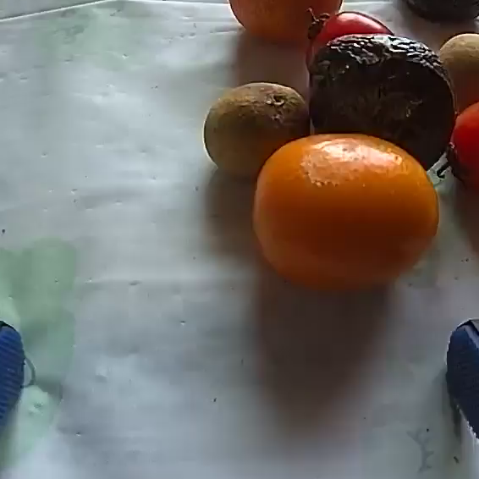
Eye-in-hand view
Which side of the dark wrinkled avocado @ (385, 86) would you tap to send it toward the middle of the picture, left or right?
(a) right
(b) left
a
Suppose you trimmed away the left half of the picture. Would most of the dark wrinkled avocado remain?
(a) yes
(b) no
a
